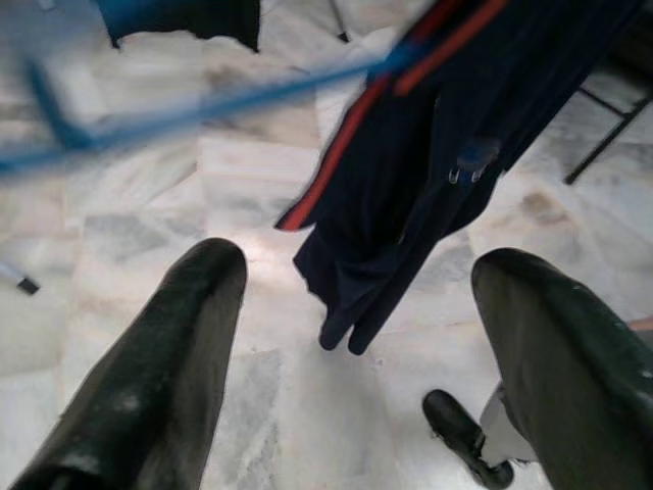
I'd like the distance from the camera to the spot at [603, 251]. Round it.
101 cm, roughly.
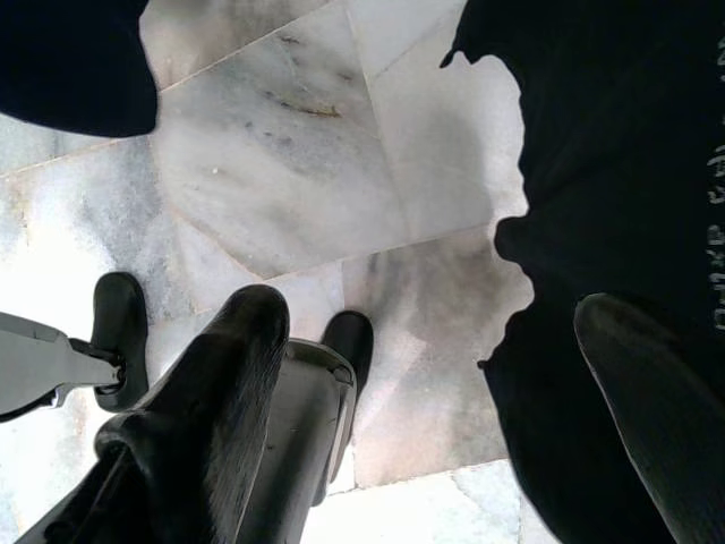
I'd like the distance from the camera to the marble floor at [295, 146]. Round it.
62 cm, roughly.
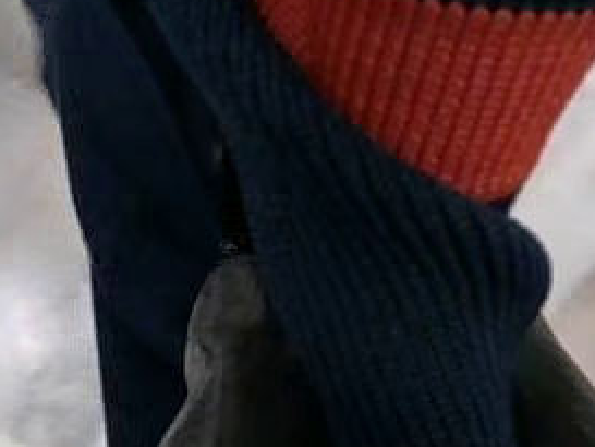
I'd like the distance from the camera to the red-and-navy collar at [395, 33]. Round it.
6 cm, roughly.
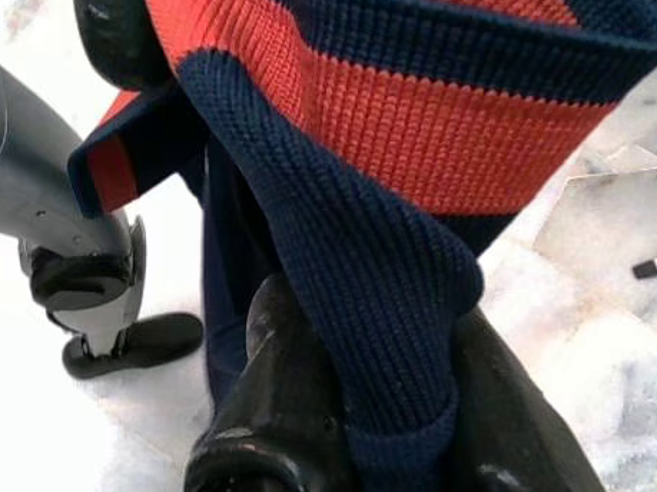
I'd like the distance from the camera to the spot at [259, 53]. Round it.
6 cm, roughly.
